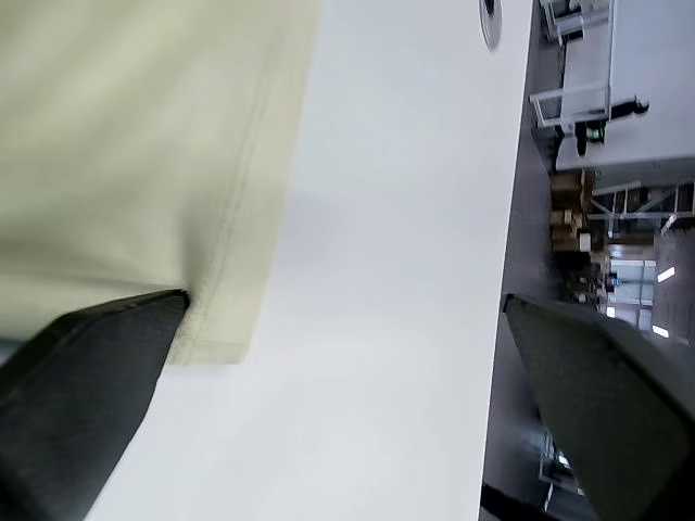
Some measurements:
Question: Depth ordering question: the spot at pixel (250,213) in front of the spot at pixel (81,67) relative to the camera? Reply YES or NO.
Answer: NO

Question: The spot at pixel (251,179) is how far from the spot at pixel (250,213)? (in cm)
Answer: 1

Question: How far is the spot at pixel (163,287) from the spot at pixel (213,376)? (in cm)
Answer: 3

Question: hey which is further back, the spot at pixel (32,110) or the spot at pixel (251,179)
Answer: spot at pixel (251,179)

